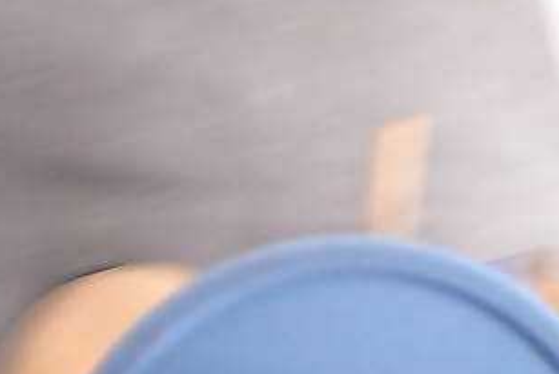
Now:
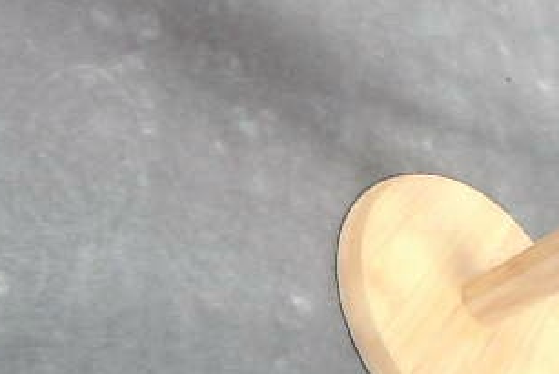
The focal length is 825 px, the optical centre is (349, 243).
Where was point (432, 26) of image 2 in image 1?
[125, 52]
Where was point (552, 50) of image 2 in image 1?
[273, 44]
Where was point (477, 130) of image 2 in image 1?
[178, 181]
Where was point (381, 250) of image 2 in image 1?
out of view
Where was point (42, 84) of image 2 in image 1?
out of view
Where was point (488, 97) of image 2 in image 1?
[193, 132]
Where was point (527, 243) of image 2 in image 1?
hidden
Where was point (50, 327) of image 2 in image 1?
out of view
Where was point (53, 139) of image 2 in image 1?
out of view
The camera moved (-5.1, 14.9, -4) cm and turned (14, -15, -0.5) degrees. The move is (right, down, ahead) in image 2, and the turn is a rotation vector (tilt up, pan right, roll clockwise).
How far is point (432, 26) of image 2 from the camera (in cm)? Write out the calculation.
Same point in image 1: (125, 52)
Lens distortion: small
With the camera's turn undone = (125, 52) rotated by (-14, 15, 0.5) degrees = (351, 260)
Disparity in y = 260 - 26 = 234 px
Pixels from centre = 260 - 243 = 17 px
Depth = (focal length * move down - pixels from centre * move ahead) / disparity = (825 * 14.9 - 17 * (-4)) / 234 = (12292.5 - (-68)) / 234 = 12360.5 / 234 = 52.8 cm
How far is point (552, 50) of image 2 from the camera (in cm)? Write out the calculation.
Same point in image 1: (273, 44)
Lens distortion: small
With the camera's turn undone = (273, 44) rotated by (-14, 15, 0.5) degrees = (492, 250)
Disparity in y = 250 - 50 = 200 px
Pixels from centre = 250 - 243 = 7 px
Depth = (focal length * move down - pixels from centre * move ahead) / disparity = (825 * 14.9 - 7 * (-4)) / 200 = (12292.5 - (-28)) / 200 = 12320.5 / 200 = 61.6 cm
